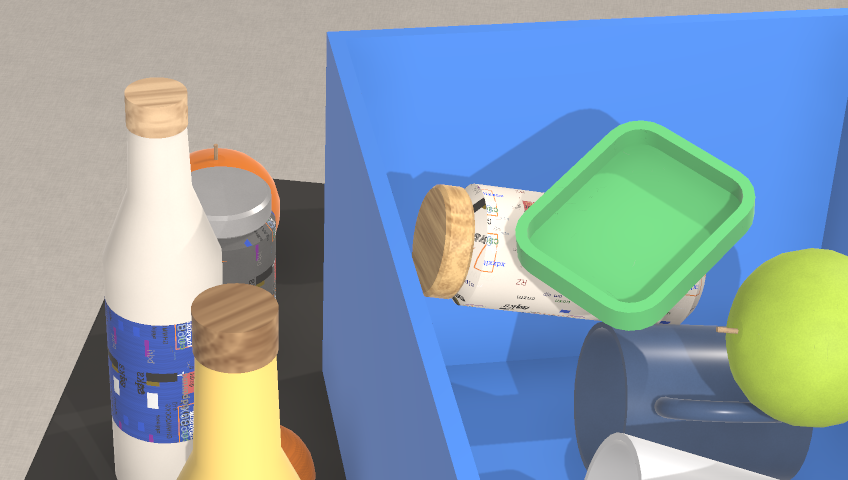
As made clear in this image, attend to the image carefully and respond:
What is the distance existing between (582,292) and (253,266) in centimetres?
24.2

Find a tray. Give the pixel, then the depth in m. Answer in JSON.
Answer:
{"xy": [635, 224], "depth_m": 0.978}

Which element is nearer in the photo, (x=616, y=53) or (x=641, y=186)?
(x=641, y=186)

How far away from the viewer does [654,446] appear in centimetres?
82.5

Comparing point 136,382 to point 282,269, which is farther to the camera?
point 282,269

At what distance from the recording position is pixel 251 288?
2.277 feet

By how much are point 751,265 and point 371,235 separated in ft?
1.055

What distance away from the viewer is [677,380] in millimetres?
981

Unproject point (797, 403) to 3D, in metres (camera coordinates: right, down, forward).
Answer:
(0.171, 0.075, 0.908)

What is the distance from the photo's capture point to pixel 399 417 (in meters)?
0.870

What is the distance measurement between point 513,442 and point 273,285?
16.5 cm

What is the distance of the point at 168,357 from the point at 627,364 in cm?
23.0

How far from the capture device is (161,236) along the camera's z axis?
3.192 feet

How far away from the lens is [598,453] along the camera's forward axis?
854 mm

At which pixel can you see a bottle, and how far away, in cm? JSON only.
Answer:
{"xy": [155, 286], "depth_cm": 97.9}

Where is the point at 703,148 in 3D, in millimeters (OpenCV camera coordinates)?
(156, -51, 1108)

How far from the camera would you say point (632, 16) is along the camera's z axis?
362.9 cm

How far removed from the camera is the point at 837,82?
110.0cm

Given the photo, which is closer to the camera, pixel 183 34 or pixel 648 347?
pixel 648 347
